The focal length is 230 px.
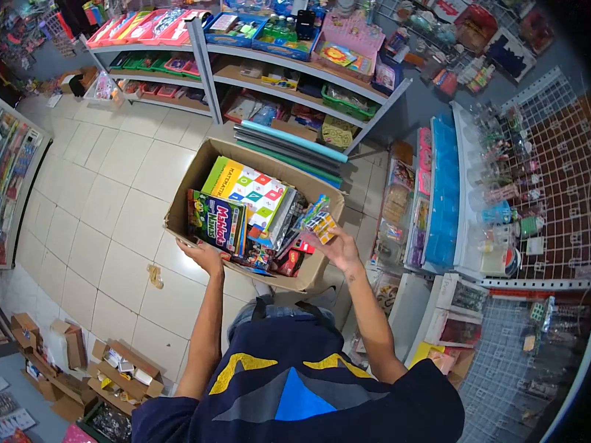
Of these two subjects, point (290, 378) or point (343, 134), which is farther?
point (343, 134)

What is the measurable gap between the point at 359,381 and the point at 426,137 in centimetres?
133.6

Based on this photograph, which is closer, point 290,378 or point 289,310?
point 290,378

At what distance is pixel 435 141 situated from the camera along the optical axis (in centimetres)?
103.7

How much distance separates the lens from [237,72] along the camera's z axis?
37.98 inches

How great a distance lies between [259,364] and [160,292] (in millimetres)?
1224

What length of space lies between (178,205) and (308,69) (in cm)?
75.7

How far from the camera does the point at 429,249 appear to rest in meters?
0.900

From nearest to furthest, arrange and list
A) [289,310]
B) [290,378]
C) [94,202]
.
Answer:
[290,378] < [289,310] < [94,202]

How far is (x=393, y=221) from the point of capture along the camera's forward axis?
1.380 m

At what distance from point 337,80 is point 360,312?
889 mm

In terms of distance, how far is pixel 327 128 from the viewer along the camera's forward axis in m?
1.379

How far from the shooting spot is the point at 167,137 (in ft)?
4.461

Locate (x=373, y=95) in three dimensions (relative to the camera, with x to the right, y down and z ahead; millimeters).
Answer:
(362, -559, 868)

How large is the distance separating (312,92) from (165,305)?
1538mm

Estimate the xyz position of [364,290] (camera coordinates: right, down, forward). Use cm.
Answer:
(15.7, 15.3, 48.0)

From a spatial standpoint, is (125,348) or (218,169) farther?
(125,348)

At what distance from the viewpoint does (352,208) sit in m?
1.546

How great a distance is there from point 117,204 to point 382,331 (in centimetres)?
165.9

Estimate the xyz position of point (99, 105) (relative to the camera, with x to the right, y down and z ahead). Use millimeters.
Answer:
(-1645, -1038, 1208)

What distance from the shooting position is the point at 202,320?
413mm

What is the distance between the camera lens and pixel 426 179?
1.122m

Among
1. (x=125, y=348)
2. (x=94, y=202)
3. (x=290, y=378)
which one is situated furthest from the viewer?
(x=94, y=202)
